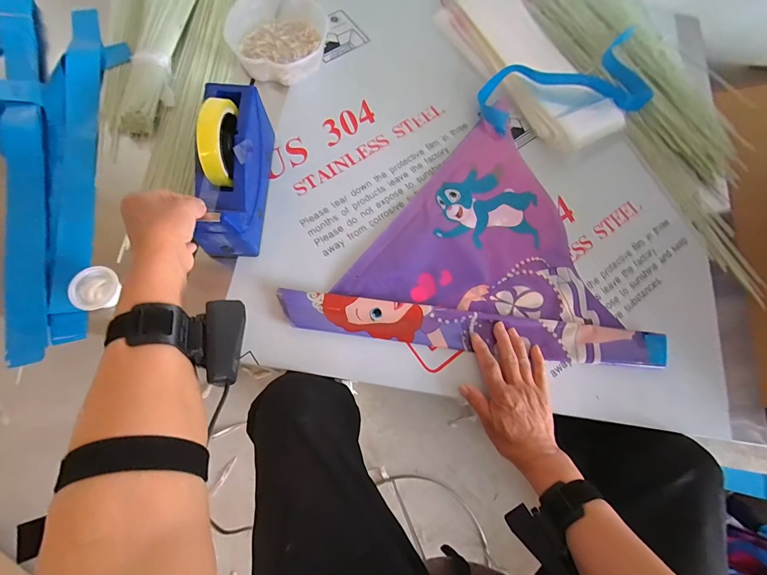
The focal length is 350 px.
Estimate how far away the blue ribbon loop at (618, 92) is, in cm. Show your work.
Edge pixels: (482, 119), (636, 73)
Physical size ≈ 26.8 cm
Size in the image = √((636 − 482)² + (119 − 73)²) = 161 px
Depth = focal length × physical size ÷ size in the image = 350 × 26.8 ÷ 161 = 58.3 cm
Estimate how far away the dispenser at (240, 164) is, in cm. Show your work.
Edge pixels: (236, 84), (232, 258)
Physical size ≈ 22.1 cm
Size in the image = √((236 − 232)² + (258 − 84)²) = 174 px
Depth = focal length × physical size ÷ size in the image = 350 × 22.1 ÷ 174 = 44.5 cm
